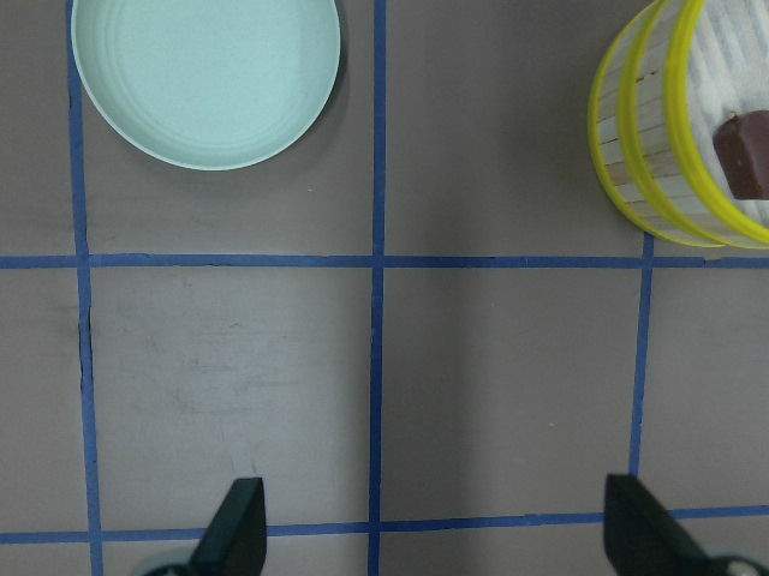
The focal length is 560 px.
- the pale green plate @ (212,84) lateral side vs the fingertips: left
- EE vertical move in image to aim at the pale green plate: up
- fingers to the pale green plate forward along the tool axis: 30.5 centimetres
